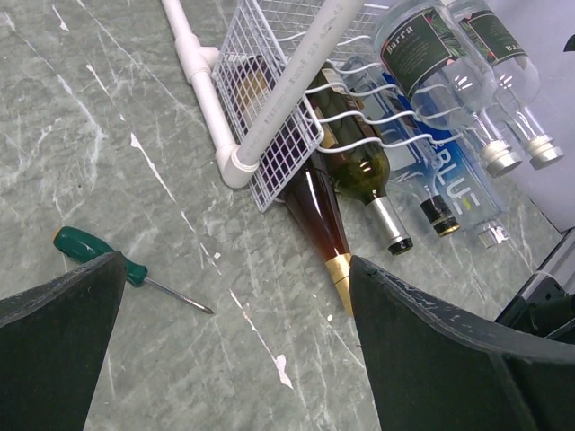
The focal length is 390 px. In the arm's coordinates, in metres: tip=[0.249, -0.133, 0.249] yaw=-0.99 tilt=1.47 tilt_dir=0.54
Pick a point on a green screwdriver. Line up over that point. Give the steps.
Green screwdriver: at (76, 242)
Where the gripper would land: (150, 375)
Error right in the image ≈ -0.083 m
Error up in the image ≈ 0.100 m
Image right, in the arm's axes = (cos(yaw), sin(yaw)) = (cos(-0.99), sin(-0.99)) = (0.549, -0.836)
Image up, in the arm's axes = (-sin(yaw), cos(yaw)) = (0.836, 0.549)
Move = error right × image right + error up × image up = -0.083 × (0.549, -0.836) + 0.100 × (0.836, 0.549) = (0.038, 0.124) m
Goal = tip + move = (0.249, -0.133) + (0.038, 0.124) = (0.287, -0.009) m
Length of the move = √(0.038² + 0.124²) = 0.130 m
Already lined up (within 0.02 m)? 0.130 ≥ 0.02, so no
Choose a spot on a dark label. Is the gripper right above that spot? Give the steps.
Dark label: at (422, 47)
Where the gripper would land: (150, 375)
Error right in the image ≈ 0.233 m
Error up in the image ≈ 0.340 m
Image right, in the arm's axes = (cos(yaw), sin(yaw)) = (cos(-0.99), sin(-0.99)) = (0.549, -0.836)
Image up, in the arm's axes = (-sin(yaw), cos(yaw)) = (0.836, 0.549)
Move = error right × image right + error up × image up = 0.233 × (0.549, -0.836) + 0.340 × (0.836, 0.549) = (0.412, -0.008) m
Goal = tip + move = (0.249, -0.133) + (0.412, -0.008) = (0.661, -0.141) m
Length of the move = √(0.412² + (-0.008)²) = 0.412 m
Lined up (within 0.02 m)? 0.412 ≥ 0.02, so no
